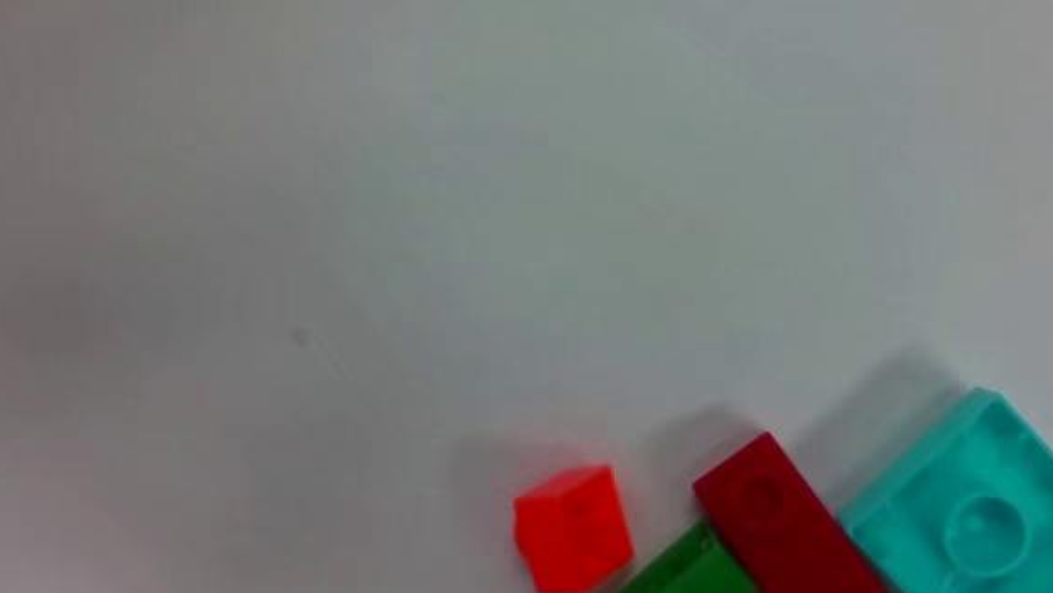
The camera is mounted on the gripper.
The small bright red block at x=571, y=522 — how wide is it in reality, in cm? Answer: 1.8
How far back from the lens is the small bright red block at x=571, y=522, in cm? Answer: 17.5
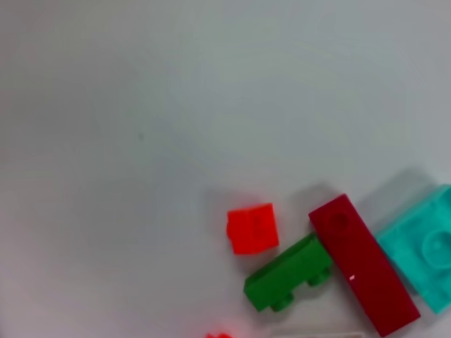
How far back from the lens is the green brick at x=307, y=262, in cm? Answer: 18.3
